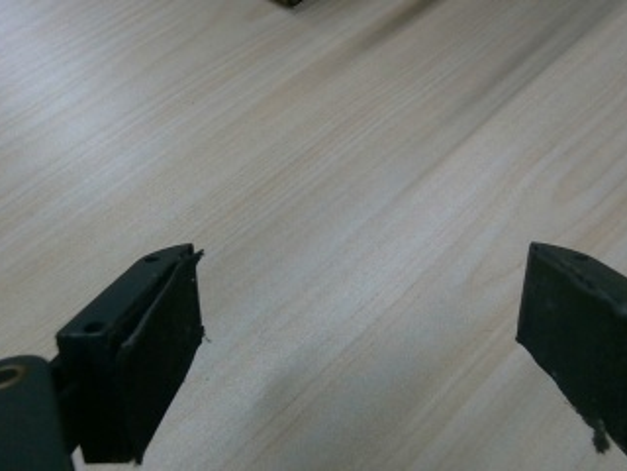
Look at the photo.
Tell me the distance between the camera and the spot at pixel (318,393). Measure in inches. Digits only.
5.2
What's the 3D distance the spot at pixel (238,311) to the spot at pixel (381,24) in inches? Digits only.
6.3
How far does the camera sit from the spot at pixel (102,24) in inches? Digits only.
9.6
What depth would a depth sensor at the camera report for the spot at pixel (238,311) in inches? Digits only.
5.8
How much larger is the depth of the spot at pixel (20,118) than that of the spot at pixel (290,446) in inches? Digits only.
3.5
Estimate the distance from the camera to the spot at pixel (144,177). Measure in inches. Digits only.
7.2
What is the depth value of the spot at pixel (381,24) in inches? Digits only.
8.4
